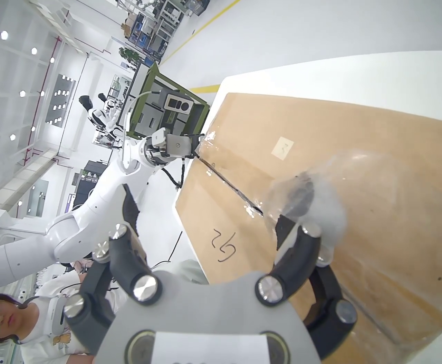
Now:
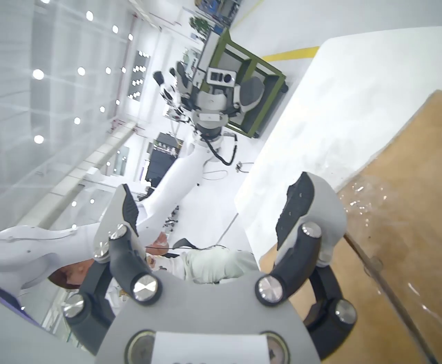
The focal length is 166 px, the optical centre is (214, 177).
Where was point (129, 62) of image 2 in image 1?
[49, 85]
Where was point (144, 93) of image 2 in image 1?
[68, 119]
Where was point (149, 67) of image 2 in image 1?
[74, 92]
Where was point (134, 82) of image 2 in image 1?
[55, 107]
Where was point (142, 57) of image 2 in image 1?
[66, 81]
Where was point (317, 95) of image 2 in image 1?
hidden
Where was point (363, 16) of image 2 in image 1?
[263, 59]
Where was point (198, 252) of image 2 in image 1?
hidden
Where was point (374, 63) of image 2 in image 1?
[250, 92]
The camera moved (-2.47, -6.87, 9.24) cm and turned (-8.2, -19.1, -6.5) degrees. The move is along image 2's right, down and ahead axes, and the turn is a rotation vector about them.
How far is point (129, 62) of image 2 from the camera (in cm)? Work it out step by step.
Same point in image 1: (49, 85)
Lens distortion: too large to triangulate
Depth by eye ≈ 558.4 cm
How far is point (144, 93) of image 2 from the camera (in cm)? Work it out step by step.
Same point in image 1: (68, 119)
Lens distortion: too large to triangulate
Depth by eye ≈ 598.1 cm
